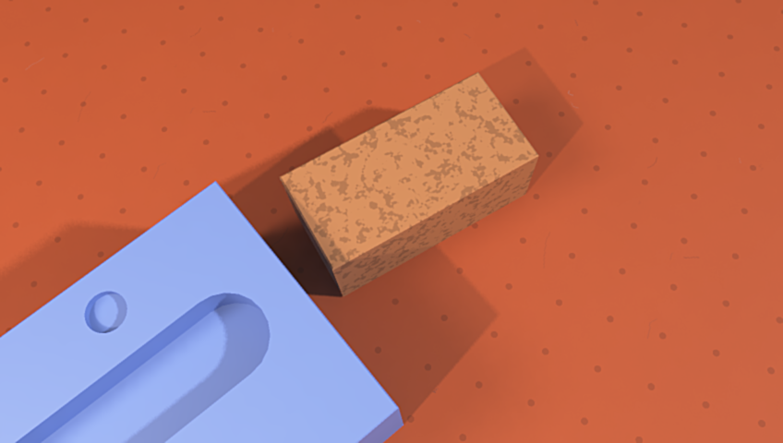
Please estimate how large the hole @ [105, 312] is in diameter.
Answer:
0.017 metres
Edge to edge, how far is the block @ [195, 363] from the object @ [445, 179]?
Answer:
0.016 metres
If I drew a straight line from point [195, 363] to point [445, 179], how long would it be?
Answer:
0.130 metres
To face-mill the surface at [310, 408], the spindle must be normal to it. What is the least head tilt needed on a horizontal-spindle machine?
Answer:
90 deg
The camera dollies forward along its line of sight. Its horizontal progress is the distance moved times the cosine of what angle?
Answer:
69 deg
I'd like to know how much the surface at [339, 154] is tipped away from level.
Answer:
0 deg
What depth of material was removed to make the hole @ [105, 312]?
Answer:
0.004 metres
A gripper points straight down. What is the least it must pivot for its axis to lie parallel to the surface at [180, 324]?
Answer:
0 deg
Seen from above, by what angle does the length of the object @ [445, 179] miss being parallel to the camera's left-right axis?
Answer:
30 deg
